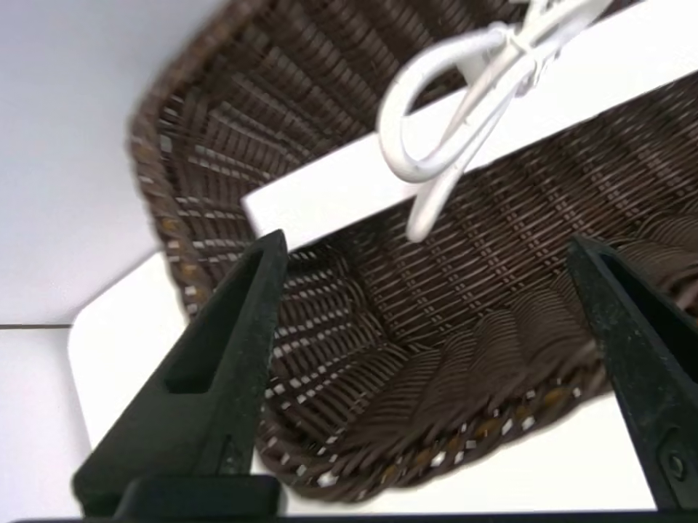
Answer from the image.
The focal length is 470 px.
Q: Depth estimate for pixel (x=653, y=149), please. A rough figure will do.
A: Around 21 cm.
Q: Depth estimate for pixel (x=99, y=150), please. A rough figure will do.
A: Around 25 cm.
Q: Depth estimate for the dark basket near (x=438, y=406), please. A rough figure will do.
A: Around 16 cm.
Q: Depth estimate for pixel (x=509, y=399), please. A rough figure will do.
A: Around 14 cm.
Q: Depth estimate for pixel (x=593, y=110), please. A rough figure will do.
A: Around 16 cm.
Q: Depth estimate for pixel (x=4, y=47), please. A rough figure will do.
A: Around 19 cm.
